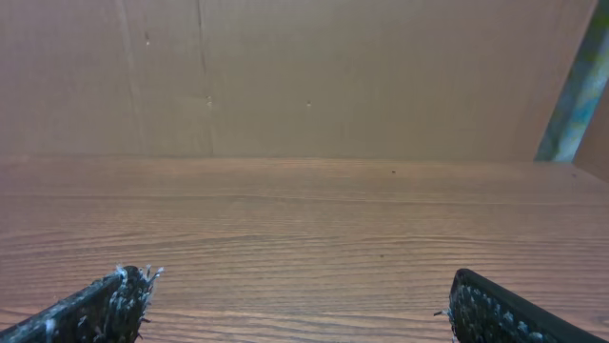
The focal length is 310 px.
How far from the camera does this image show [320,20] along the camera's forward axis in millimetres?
539

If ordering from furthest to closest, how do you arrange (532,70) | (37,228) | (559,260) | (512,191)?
(532,70)
(512,191)
(37,228)
(559,260)

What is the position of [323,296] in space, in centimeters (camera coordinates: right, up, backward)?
(2.2, -13.1, -32.0)

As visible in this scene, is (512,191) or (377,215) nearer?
(377,215)

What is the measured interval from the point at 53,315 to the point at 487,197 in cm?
57.0

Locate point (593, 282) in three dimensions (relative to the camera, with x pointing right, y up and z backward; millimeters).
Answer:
(324, -125, -341)

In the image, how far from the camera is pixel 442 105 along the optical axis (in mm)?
598

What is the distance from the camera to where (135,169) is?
588mm

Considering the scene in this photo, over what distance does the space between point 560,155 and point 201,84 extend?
2.451ft

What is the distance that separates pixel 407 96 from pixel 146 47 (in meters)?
0.50

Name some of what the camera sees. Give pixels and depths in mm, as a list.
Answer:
- greenish post [576,95]: 587 mm

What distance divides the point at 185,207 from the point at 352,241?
10.06 inches

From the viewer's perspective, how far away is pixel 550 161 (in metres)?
0.64

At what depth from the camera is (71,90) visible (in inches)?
23.27

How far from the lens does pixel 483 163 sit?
0.63 metres

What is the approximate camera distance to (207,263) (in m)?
0.36

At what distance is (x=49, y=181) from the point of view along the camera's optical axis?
536mm
